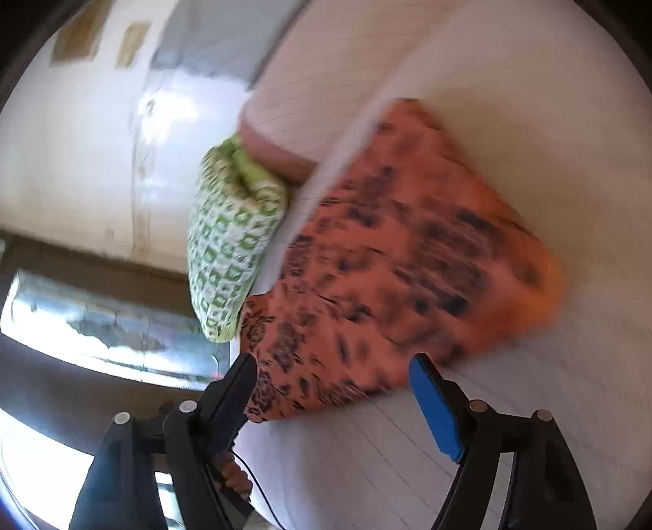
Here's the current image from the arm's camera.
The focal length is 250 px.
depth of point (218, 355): 112 centimeters.
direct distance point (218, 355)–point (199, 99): 111 centimeters.
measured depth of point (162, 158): 72 centimeters.
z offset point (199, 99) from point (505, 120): 43 centimeters.
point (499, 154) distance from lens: 15 centimeters.
